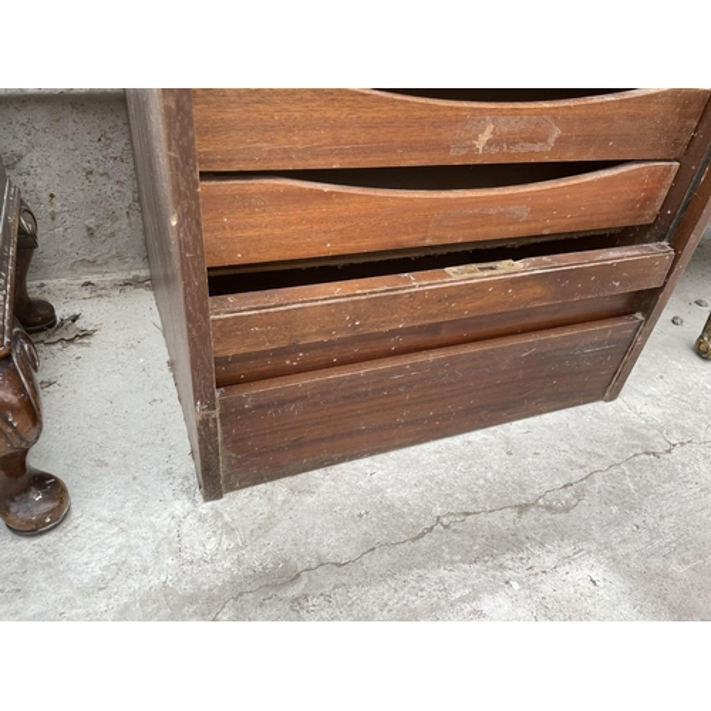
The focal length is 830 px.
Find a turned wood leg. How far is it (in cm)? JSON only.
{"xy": [22, 299], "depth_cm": 110.9}
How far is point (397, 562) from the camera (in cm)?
87.0
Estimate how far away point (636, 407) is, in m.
1.108
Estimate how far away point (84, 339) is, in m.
1.138
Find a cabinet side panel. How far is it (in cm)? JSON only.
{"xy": [178, 260], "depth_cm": 72.4}
